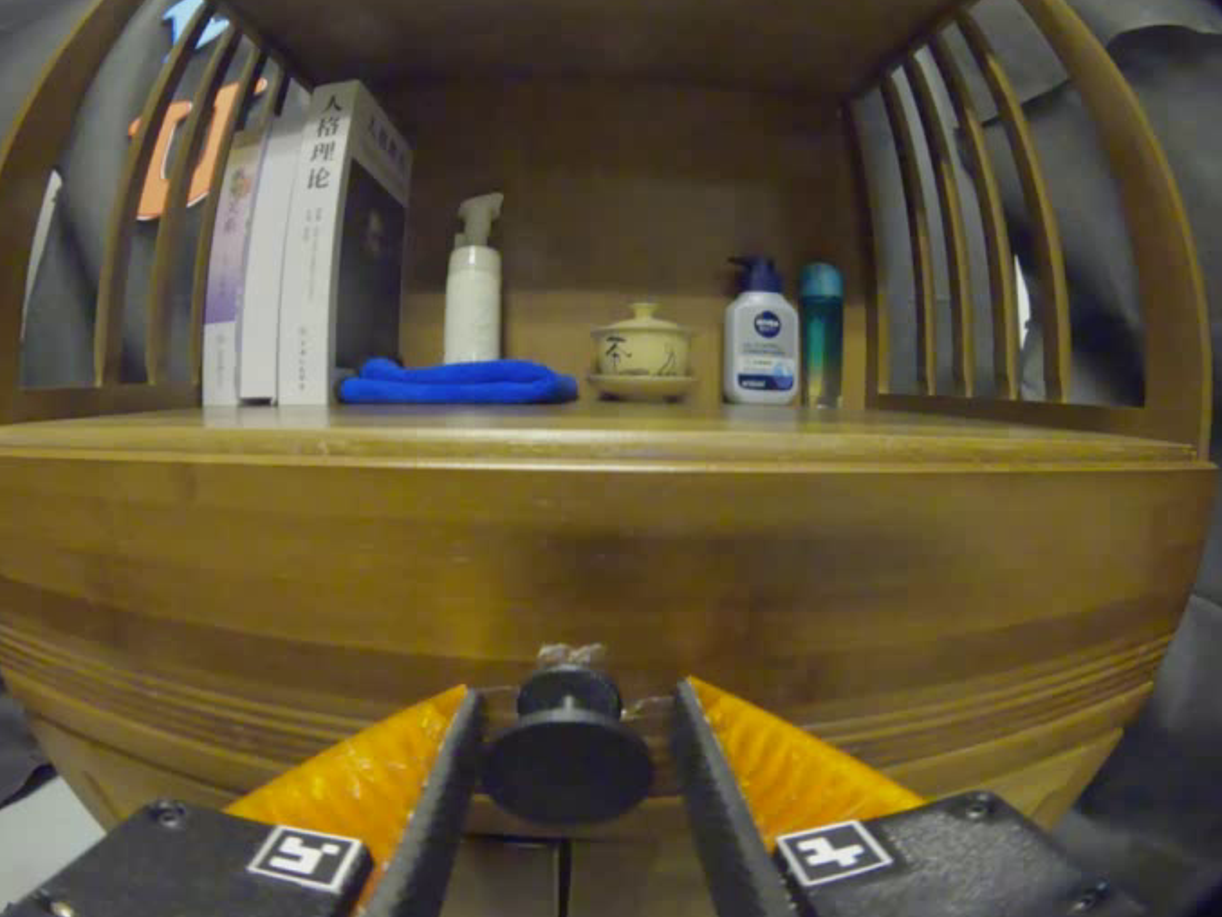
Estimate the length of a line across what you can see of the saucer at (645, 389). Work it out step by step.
True span ≈ 7.3 cm
Edge pixels: (592, 387), (692, 387)
Apparent span = 692 - 592 = 100 px
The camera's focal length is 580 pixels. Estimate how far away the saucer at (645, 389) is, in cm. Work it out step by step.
Depth = focal length · true span / apparent span = 580 · 7.3 / 100 = 42.3 cm
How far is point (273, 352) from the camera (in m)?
0.332
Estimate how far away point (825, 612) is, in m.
0.138
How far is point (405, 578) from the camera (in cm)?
13.7
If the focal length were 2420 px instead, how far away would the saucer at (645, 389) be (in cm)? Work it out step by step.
Depth = focal length · true span / apparent span = 2420 · 7.3 / 100 = 176.7 cm
